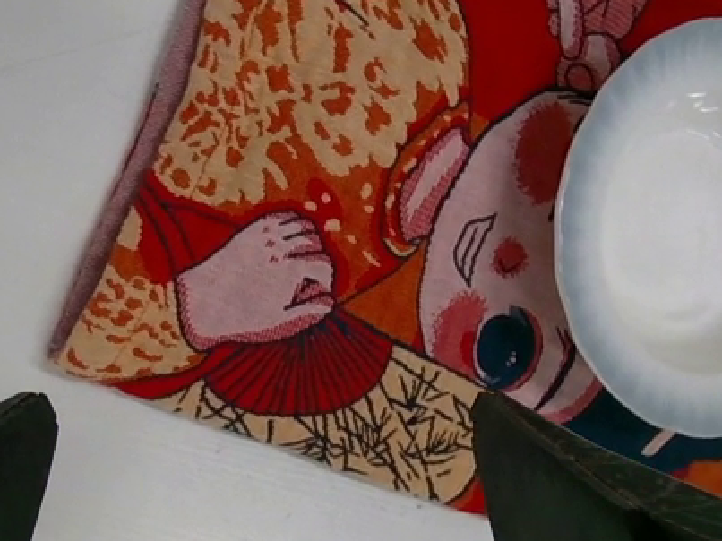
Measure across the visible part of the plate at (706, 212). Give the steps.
Actual size ≈ 20.4 cm
Edges: (705, 20), (705, 437)
Apparent size = 437 − 20 = 417 px
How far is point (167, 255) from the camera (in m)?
0.291
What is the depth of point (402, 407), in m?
0.340
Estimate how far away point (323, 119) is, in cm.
30.9
